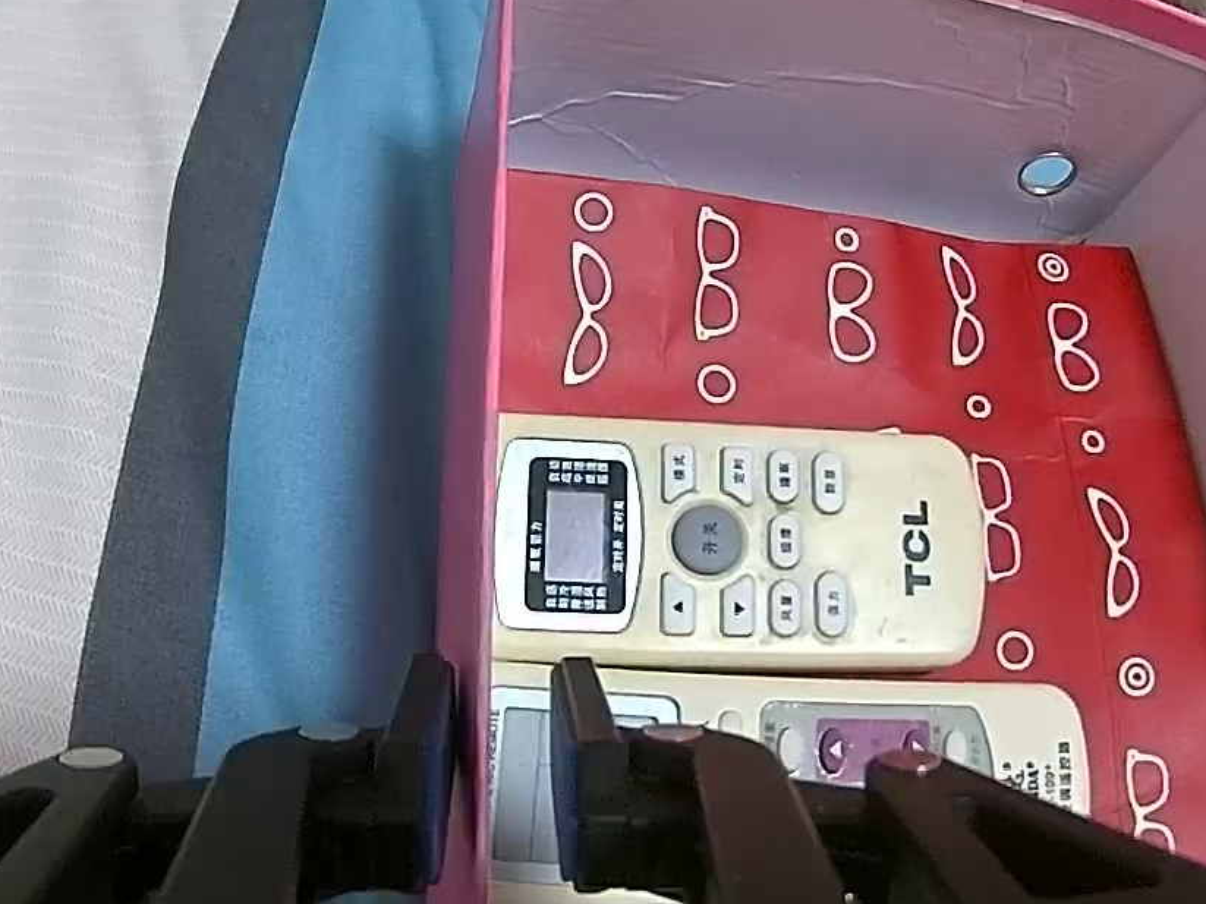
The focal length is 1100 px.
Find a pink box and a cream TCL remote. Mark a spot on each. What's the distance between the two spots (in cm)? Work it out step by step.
Pink box: at (690, 35), depth: about 24.4 cm
Cream TCL remote: at (642, 545), depth: about 23.0 cm
Gap in the image plane: about 11.8 cm
Depth gap = 24.4 - 23.0 = 1.4 cm
Total distance = sqrt(gap in the image plane^2 + depth gap^2) = sqrt(11.8^2 + 1.4^2) = 11.9 cm
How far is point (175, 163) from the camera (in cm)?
29.4
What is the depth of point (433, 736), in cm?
11.2
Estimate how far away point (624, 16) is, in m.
0.240
